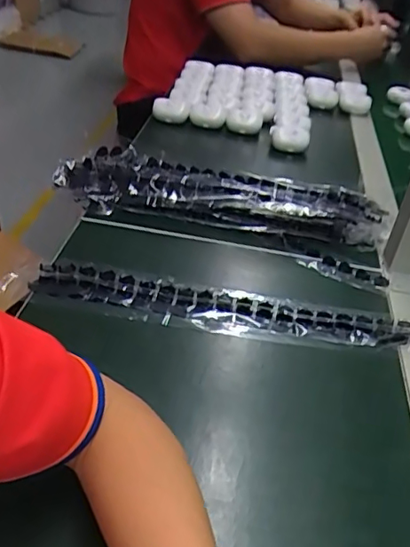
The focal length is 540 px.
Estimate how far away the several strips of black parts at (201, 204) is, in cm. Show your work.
Edges: (54, 172), (387, 217)
Physical size: about 40.7 cm
Apparent size = sqrt((387 - 54)^2 + (217 - 172)^2) = 336 px
Distance = focal length * physical size / apparent size = 540 * 40.7 / 336 = 65.4 cm
